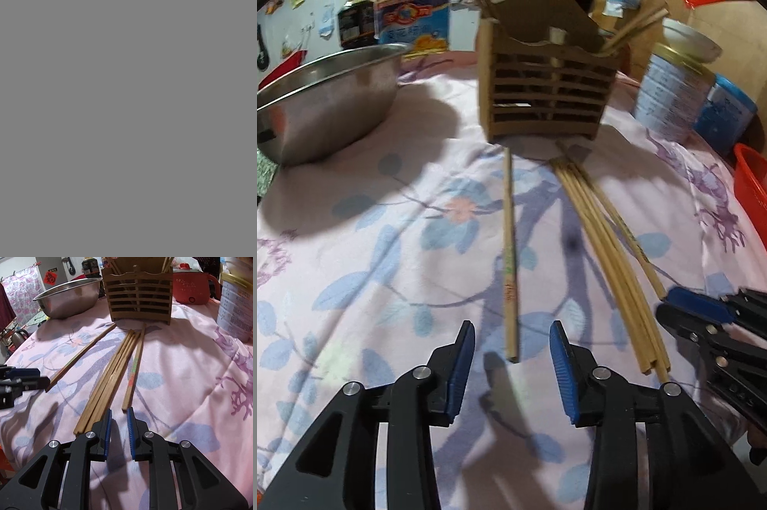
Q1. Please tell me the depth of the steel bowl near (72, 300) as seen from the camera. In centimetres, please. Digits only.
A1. 27.3

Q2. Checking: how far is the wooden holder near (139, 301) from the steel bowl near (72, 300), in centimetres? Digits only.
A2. 21.6

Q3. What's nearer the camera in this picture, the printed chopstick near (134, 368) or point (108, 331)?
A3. printed chopstick near (134, 368)

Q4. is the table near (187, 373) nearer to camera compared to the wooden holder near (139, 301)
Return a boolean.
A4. true

